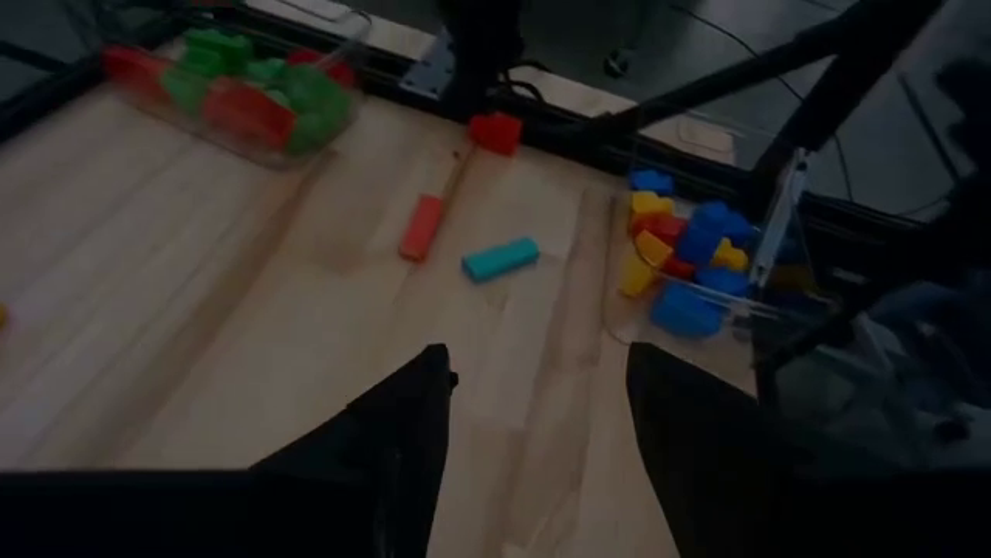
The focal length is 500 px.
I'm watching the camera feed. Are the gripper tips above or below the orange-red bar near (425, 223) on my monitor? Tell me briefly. In the photo, the gripper tips are below the orange-red bar near (425, 223).
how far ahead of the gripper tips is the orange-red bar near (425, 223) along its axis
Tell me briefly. About 14.7 inches.
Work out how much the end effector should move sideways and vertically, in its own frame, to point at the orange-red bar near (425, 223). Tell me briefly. You'd move 3.2 inches to the left and 2.2 inches down.
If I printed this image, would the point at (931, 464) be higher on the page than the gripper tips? No.
